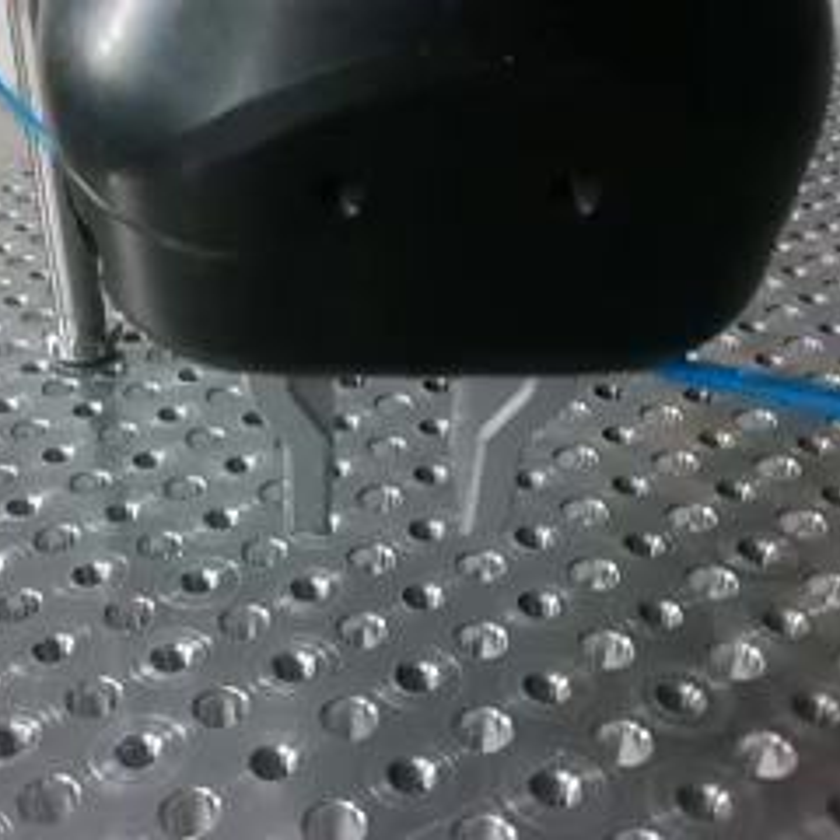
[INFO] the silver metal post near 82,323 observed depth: 263 millimeters
